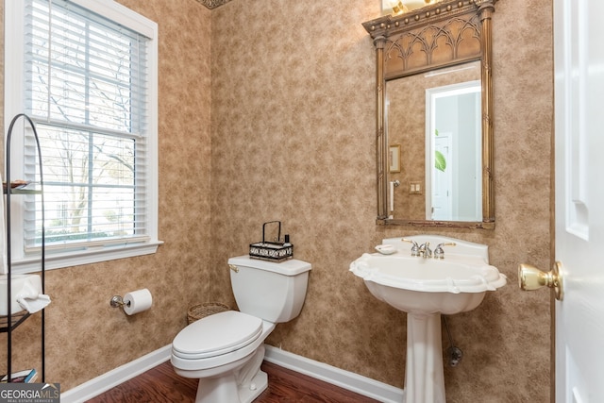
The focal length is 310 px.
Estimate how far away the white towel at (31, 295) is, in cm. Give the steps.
Edges: (23, 283), (50, 303)
Physical span ≈ 13.8 cm
Span in the image = √((50 − 23)² + (303 − 283)²) = 34 px
Depth = focal length × physical span / span in the image = 310 × 13.8 / 34 = 125.8 cm
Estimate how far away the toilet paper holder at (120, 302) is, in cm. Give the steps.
Edges: (109, 303), (130, 302)
Physical span ≈ 13.1 cm
Span in the image = √((130 − 109)² + (303 − 302)²) = 21 px
Depth = focal length × physical span / span in the image = 310 × 13.1 / 21 = 193.4 cm
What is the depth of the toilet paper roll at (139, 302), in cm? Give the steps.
Edges: (123, 306), (152, 297)
Physical span ≈ 18.6 cm
Span in the image = √((152 − 123)² + (306 − 297)²) = 30 px
Depth = focal length × physical span / span in the image = 310 × 18.6 / 30 = 192.2 cm
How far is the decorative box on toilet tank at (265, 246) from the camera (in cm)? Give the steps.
Edges: (248, 246), (293, 246)
Physical span ≈ 29.2 cm
Span in the image = 293 − 248 = 45 px
Depth = focal length × physical span / span in the image = 310 × 29.2 / 45 = 201.2 cm
